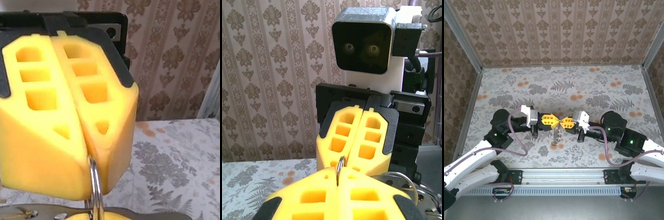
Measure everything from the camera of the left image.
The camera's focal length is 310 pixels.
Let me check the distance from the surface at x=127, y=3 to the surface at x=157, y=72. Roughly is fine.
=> Approximately 218 mm.
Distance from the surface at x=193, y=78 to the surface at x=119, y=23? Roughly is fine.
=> Approximately 778 mm.
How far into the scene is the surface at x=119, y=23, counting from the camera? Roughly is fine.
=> Approximately 165 mm.
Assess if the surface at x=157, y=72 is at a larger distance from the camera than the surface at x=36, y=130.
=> Yes.
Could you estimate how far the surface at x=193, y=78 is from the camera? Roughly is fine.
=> Approximately 906 mm.
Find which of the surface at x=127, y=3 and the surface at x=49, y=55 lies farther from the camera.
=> The surface at x=127, y=3.
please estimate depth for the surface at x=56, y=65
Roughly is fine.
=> Approximately 108 mm.
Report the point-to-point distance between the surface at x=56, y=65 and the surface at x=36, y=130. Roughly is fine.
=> Approximately 31 mm.
